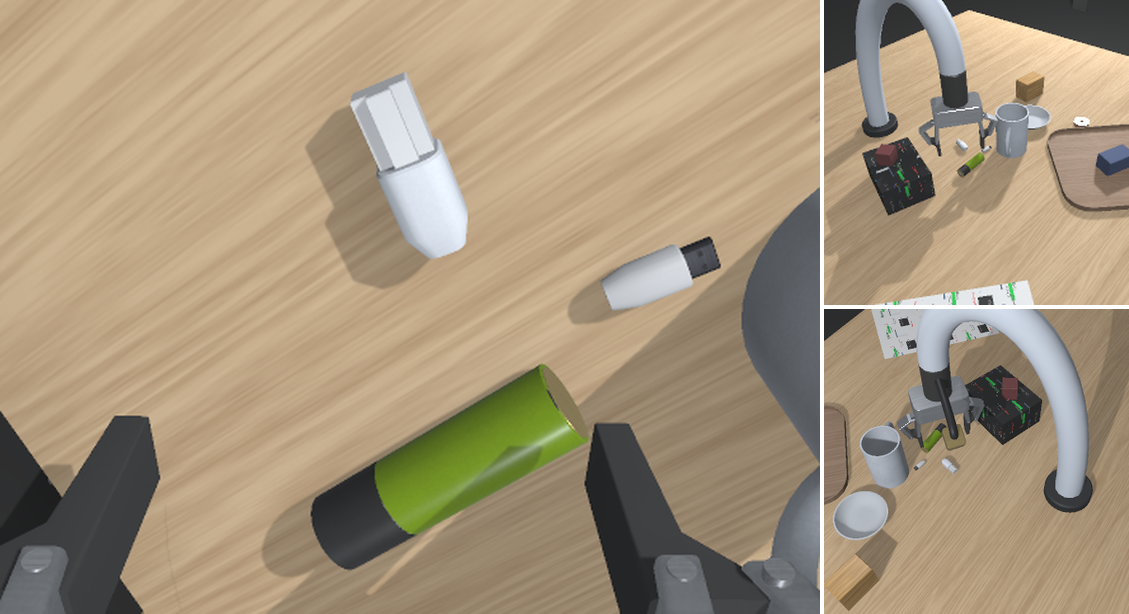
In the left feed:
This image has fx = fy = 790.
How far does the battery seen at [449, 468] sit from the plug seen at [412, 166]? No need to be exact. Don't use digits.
Seven centimetres
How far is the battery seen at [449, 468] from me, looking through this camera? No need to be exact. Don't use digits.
Eighteen centimetres
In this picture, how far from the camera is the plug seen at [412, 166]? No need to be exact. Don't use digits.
Fifteen centimetres
